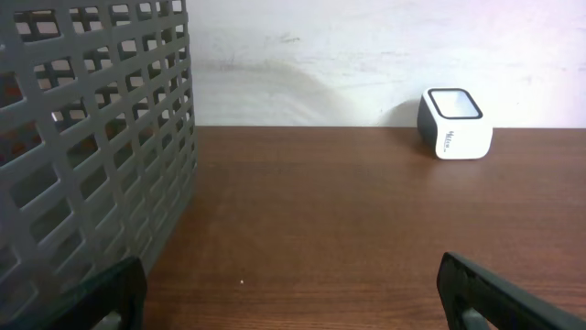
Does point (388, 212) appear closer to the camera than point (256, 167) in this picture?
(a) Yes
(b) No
a
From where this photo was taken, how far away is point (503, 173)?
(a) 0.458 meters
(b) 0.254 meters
a
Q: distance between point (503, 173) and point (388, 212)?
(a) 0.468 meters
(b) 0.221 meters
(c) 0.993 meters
b
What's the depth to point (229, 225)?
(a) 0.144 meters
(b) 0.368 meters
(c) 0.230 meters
b
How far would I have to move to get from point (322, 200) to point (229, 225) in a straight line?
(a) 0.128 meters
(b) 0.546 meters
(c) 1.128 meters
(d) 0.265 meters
a
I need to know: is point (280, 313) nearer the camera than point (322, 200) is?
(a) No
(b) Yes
b
